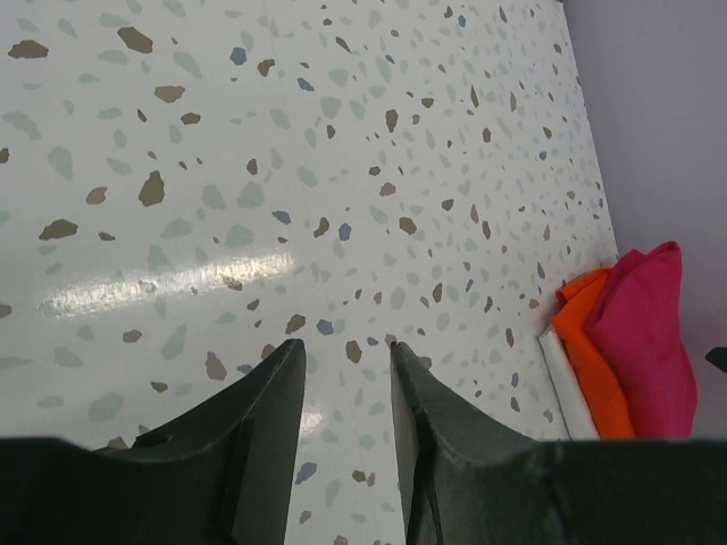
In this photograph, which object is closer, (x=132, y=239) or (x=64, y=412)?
(x=64, y=412)

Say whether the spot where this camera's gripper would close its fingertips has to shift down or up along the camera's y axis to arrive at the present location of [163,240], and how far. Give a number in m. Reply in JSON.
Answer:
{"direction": "up", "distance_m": 0.048}

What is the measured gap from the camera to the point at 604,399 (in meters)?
0.488

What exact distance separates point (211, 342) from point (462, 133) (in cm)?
33.9

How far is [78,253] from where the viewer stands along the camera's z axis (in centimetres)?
25.7

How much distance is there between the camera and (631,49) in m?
0.640

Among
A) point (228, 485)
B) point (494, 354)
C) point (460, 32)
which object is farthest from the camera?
point (460, 32)

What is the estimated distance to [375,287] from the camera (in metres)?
0.382

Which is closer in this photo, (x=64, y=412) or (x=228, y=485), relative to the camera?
(x=228, y=485)

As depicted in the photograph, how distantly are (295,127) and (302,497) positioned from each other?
283mm

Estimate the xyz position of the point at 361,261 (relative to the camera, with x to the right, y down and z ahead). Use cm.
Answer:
(-0.8, -1.2, 37.7)

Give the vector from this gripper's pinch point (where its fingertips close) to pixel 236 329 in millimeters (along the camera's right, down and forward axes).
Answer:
(-85, 13, 158)

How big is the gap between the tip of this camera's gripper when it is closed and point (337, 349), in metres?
0.208

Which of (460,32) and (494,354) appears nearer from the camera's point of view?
(494,354)

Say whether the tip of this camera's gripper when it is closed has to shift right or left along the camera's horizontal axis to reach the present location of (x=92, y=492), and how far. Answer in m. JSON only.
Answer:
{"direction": "left", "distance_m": 0.016}

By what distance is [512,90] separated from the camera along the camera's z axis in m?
0.545

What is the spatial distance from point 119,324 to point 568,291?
0.472 metres

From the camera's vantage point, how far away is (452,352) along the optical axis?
42.6 centimetres

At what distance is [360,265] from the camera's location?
0.376 m

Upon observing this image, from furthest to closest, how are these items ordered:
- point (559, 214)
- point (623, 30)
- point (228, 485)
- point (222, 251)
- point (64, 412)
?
point (623, 30)
point (559, 214)
point (222, 251)
point (64, 412)
point (228, 485)

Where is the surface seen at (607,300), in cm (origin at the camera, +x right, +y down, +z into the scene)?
(27.7, 2.8, 51.6)

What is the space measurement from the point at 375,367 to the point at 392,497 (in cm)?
10.8

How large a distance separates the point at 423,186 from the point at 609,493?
1.363 ft

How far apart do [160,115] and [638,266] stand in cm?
54.5

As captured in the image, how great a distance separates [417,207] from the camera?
424 millimetres

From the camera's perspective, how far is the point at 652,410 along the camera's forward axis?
19.22 inches

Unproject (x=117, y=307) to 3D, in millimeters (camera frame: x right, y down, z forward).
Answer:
(-153, 19, 266)
